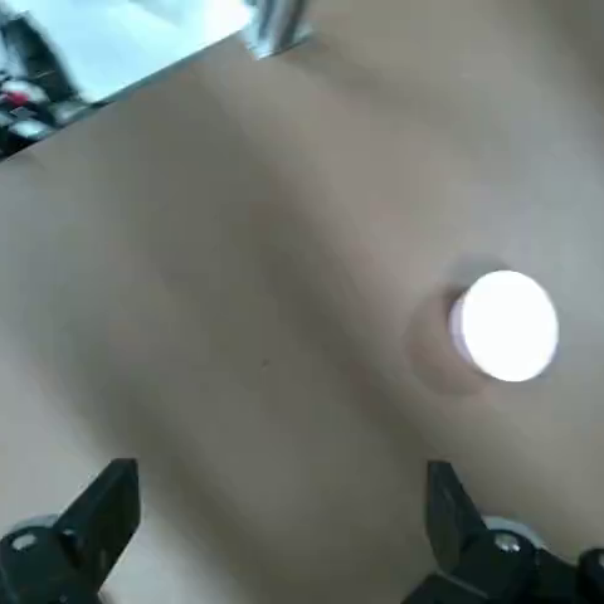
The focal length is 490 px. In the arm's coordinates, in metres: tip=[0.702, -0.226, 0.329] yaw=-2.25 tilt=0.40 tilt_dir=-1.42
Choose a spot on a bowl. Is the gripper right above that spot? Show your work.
Bowl: at (503, 326)
Where the gripper would land: (216, 415)
Gap right in the image: about 0.300 m
Gap up in the image: about 0.090 m
Image right, in the arm's axes = (cos(yaw), sin(yaw)) = (cos(-2.25), sin(-2.25)) = (-0.628, -0.778)
Image up, in the arm's axes = (-sin(yaw), cos(yaw)) = (0.778, -0.628)
Move = gap right * image right + gap up * image up = 0.300 * (-0.628, -0.778) + 0.090 * (0.778, -0.628) = (-0.118, -0.290) m
New position = tip + move = (0.702, -0.226) + (-0.118, -0.290) = (0.584, -0.516) m
Distance to move = sqrt((-0.118)^2 + (-0.290)^2) = 0.313 m
Lined up (within 0.02 m)? 0.313 >= 0.02, so no
